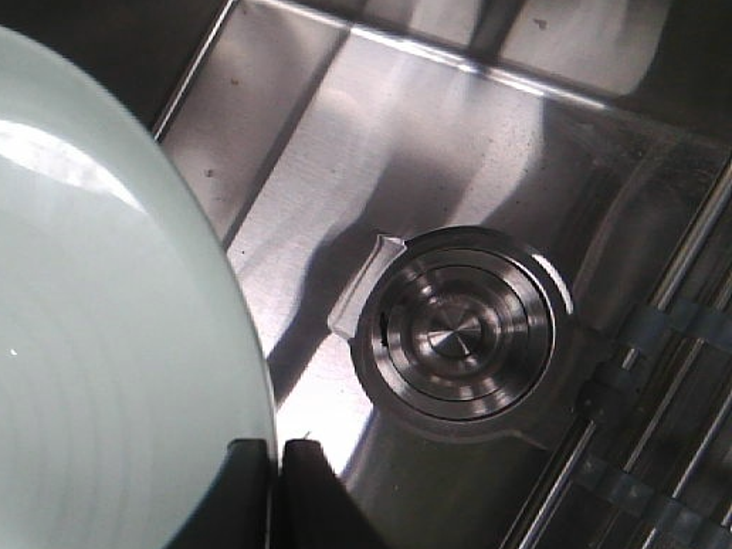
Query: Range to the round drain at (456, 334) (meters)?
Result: 0.429 m.
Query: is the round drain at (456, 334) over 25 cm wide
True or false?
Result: False.
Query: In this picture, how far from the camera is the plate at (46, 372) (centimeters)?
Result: 16.0 cm.
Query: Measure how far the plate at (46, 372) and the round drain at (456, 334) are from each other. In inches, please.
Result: 12.4 in.
